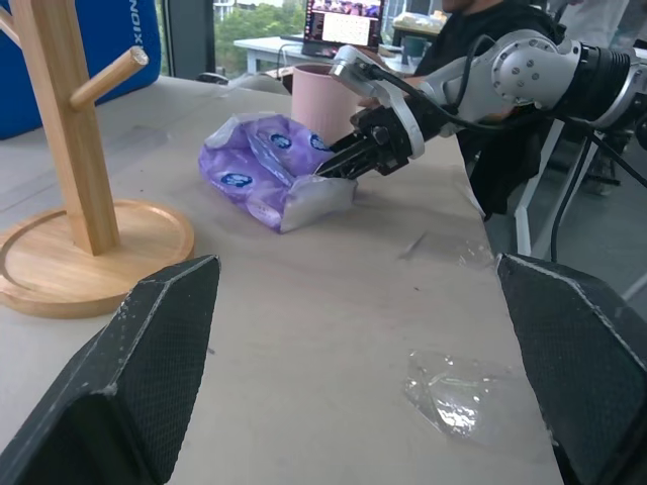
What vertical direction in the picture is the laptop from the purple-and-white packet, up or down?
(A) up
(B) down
A
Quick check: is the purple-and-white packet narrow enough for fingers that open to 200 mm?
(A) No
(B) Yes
B
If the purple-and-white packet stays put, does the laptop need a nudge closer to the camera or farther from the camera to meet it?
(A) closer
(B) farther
A
